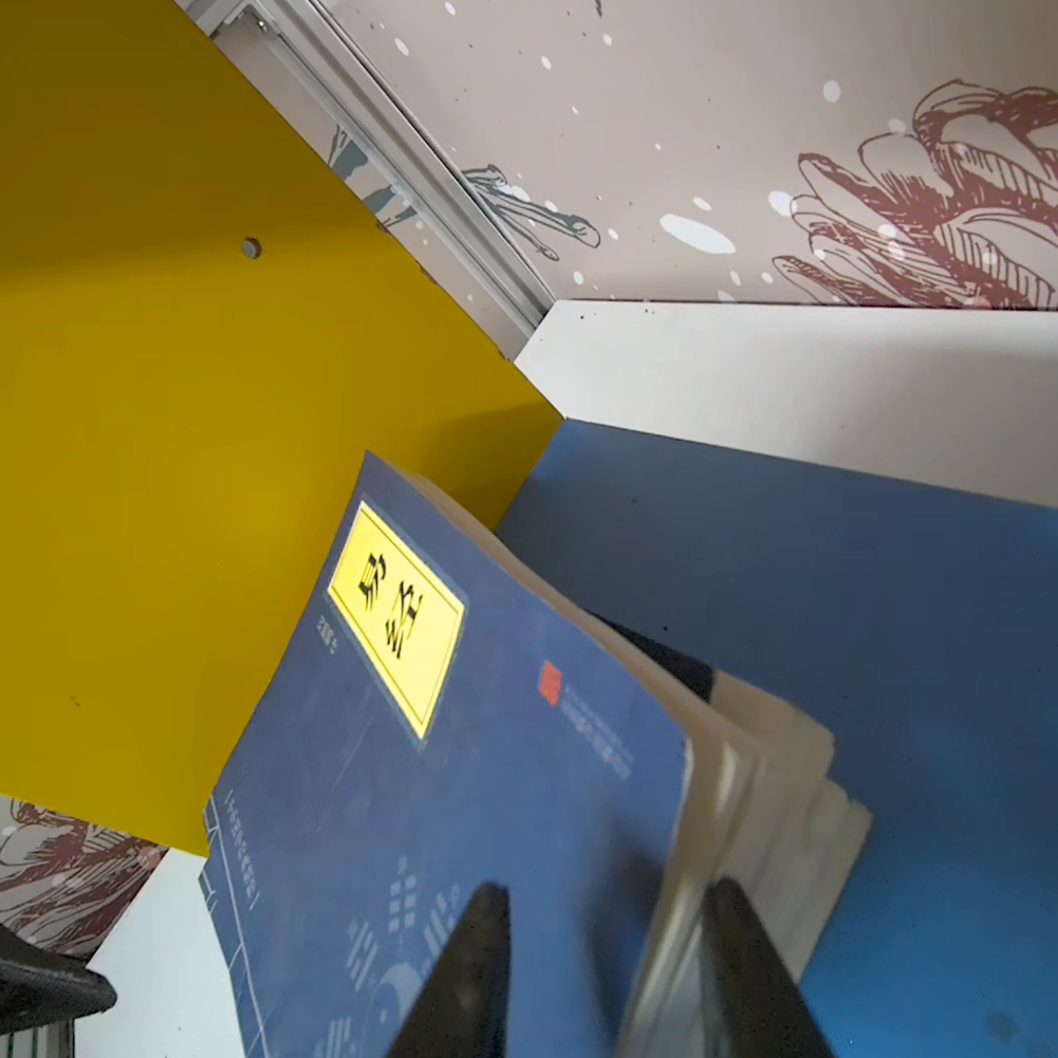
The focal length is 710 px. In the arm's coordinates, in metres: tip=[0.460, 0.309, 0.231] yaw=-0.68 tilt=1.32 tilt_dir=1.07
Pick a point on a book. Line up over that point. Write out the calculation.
Book: pixel (476, 740)
Going straight down, the gripper lands at: (657, 946)
Offset right in the image ~ -0.045 m
Offset up in the image ~ 0.046 m
Image right, in the arm's axes = (cos(yaw), sin(yaw)) = (cos(-0.68), sin(-0.68)) = (0.778, -0.629)
Image up, in the arm's axes = (-sin(yaw), cos(yaw)) = (0.629, 0.778)
Move = offset right * image right + offset up * image up = -0.045 * (0.778, -0.629) + 0.046 * (0.629, 0.778) = (-0.006, 0.064) m
Target = tip + move = (0.460, 0.309) + (-0.006, 0.064) = (0.454, 0.373) m
Distance to move = sqrt((-0.006)**2 + 0.064**2) = 0.064 m
Lined up before moving (within 0.02 m)? 0.064 >= 0.02, so no
